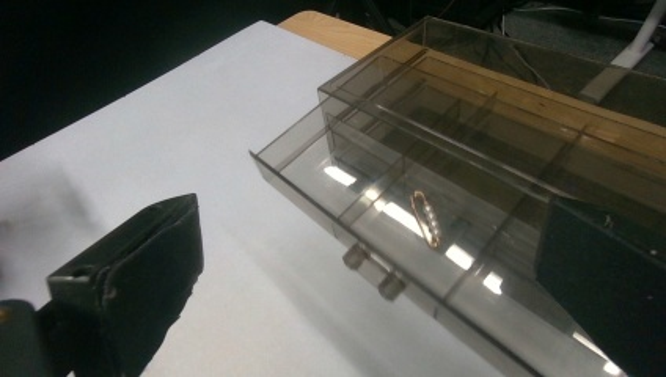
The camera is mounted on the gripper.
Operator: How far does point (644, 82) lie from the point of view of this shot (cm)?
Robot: 21.5 cm
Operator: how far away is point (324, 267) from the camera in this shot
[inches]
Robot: 10.9 in
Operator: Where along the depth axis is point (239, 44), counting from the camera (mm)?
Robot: 535 mm
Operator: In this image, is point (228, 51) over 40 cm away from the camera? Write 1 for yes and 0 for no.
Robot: 1
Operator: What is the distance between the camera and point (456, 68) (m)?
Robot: 0.299 m
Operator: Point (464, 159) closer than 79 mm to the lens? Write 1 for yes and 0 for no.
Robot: 0
